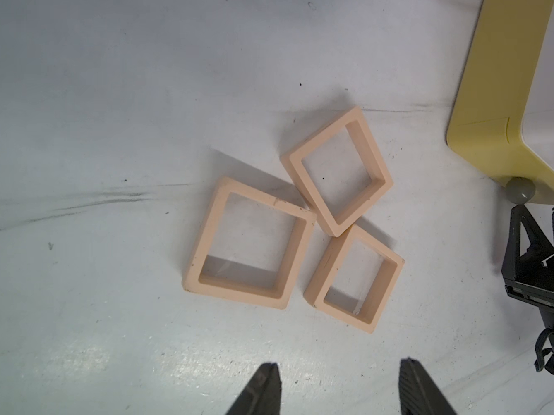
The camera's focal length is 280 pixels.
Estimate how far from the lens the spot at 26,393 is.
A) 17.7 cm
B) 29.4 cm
A) 17.7 cm
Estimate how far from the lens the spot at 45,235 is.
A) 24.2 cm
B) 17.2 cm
B) 17.2 cm
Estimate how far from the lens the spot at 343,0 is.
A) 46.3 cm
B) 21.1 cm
B) 21.1 cm
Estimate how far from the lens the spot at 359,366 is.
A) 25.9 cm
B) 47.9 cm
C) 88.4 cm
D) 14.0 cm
A) 25.9 cm
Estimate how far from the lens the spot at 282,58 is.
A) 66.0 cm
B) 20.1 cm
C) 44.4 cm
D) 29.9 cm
B) 20.1 cm
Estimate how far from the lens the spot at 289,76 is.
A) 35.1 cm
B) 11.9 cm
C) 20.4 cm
C) 20.4 cm
